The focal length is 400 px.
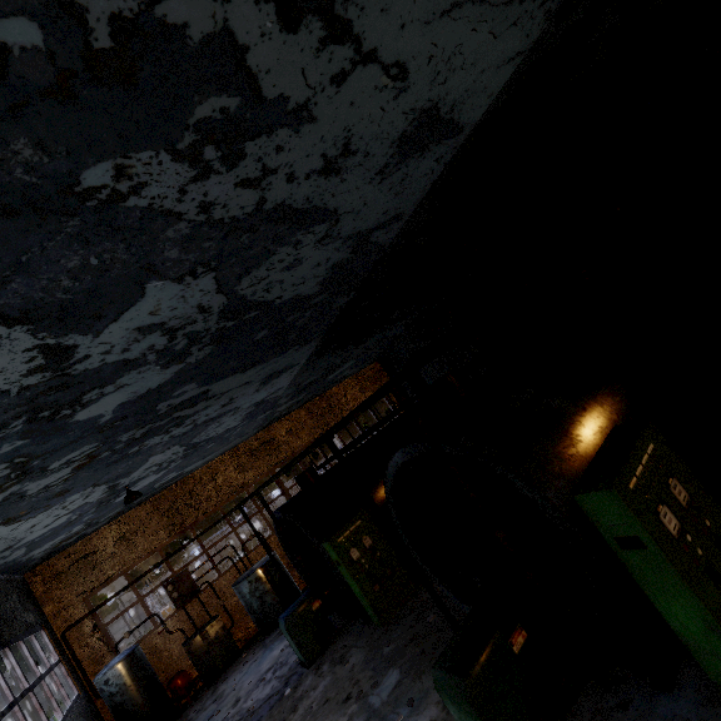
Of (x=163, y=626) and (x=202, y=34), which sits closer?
(x=202, y=34)

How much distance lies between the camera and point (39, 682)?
1044 cm

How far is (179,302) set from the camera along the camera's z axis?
202 inches

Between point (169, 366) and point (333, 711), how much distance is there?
7551 mm

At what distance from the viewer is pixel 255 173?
13.0ft

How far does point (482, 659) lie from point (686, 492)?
2.98 m

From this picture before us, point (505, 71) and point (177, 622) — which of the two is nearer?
point (505, 71)

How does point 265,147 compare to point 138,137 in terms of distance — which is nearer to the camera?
point 138,137

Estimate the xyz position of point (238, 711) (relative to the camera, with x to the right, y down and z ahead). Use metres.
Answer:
(-3.29, 9.47, 10.93)

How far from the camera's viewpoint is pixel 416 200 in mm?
6940

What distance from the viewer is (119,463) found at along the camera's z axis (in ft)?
31.8

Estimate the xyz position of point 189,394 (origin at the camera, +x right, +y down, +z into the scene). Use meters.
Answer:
(-3.57, 0.72, 8.49)

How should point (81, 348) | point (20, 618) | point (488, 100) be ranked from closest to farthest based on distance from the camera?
point (81, 348)
point (488, 100)
point (20, 618)

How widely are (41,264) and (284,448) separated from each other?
17390 millimetres

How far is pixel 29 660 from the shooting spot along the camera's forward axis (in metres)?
10.8

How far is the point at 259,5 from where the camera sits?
2.62 metres

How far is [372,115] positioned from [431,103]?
943mm

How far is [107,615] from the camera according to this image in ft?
137

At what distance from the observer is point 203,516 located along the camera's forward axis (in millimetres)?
17287

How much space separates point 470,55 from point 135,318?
15.9 ft

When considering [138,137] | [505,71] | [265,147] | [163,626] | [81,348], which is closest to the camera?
[138,137]

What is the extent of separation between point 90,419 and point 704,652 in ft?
27.5

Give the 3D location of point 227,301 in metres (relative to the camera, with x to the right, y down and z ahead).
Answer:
(-1.93, -0.87, 5.89)
